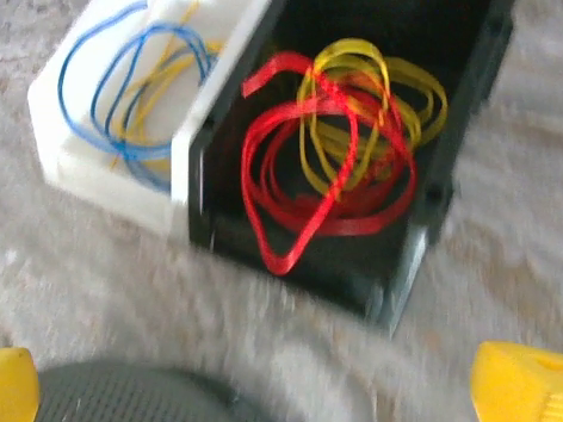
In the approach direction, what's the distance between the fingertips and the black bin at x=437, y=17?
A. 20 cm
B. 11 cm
A.
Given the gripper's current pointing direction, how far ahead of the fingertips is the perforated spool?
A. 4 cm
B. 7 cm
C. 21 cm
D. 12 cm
B.
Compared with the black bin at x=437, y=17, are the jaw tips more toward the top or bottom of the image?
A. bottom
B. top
A.
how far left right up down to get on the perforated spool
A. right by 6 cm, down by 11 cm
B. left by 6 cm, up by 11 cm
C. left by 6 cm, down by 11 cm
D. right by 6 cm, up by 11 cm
C.
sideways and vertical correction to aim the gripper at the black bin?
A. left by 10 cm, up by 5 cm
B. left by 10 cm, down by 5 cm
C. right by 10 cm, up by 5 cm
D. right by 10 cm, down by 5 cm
C.
